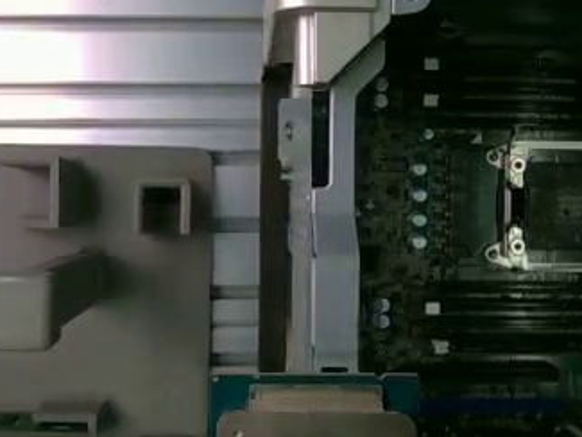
pixel column 376, row 97 camera range: 40.1 cm
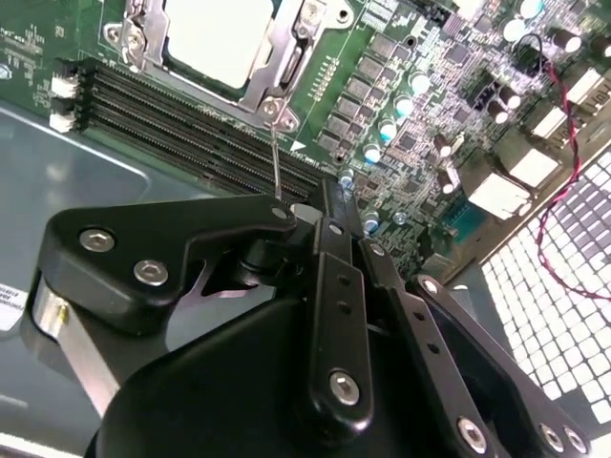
pixel column 565, row 208 camera range: 15.9 cm
